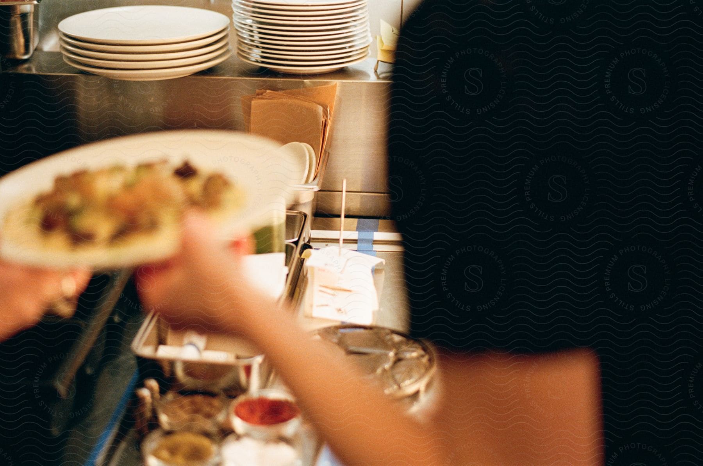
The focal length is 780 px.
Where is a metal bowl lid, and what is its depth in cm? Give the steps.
Position in the image: (386, 356)
Edges: (319, 329), (432, 378)
Size in the image = sqrt((432 - 319)**2 + (378 - 329)**2) = 123 px
Real size ~ 18.4 cm
Distance from the camera = focal length * real size / size in the image = 780 * 18.4 / 123 = 116.7 cm
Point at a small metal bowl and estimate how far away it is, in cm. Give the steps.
Position in the image: (189, 416)
Edges: (154, 409), (226, 415)
Size in the image = sqrt((226 - 154)**2 + (415 - 409)**2) = 72 px
Real size ~ 9.9 cm
Distance from the camera = focal length * real size / size in the image = 780 * 9.9 / 72 = 107.2 cm
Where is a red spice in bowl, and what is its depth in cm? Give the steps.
Position in the image: (266, 410)
Edges: (234, 410), (299, 411)
Size in the image = sqrt((299 - 234)**2 + (411 - 410)**2) = 65 px
Real size ~ 8.9 cm
Distance from the camera = focal length * real size / size in the image = 780 * 8.9 / 65 = 106.8 cm
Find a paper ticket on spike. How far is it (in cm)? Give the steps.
Position in the image: (343, 285)
Edges: (306, 268), (377, 301)
Size in the image = sqrt((377 - 306)**2 + (301 - 268)**2) = 78 px
Real size ~ 12.9 cm
Distance from the camera = focal length * real size / size in the image = 780 * 12.9 / 78 = 129.0 cm
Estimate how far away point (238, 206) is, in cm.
98.9
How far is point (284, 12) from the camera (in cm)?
114.7
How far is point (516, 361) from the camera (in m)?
1.26
